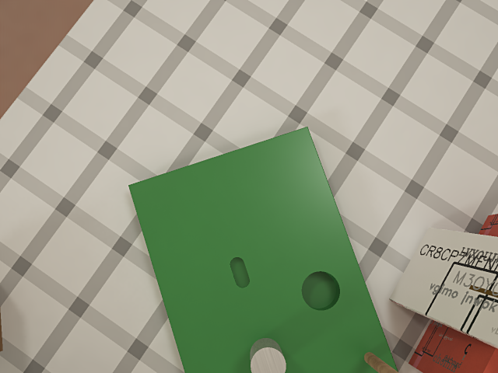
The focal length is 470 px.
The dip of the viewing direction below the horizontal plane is 81 deg.
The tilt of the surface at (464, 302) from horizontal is 73 deg.
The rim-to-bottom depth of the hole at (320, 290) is 0.5 inches.
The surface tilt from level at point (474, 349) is 90 deg.
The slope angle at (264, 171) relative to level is 0 deg.
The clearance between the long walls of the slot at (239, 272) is 0.4 inches.
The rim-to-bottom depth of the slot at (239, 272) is 0.2 inches.
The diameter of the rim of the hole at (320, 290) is 0.9 inches.
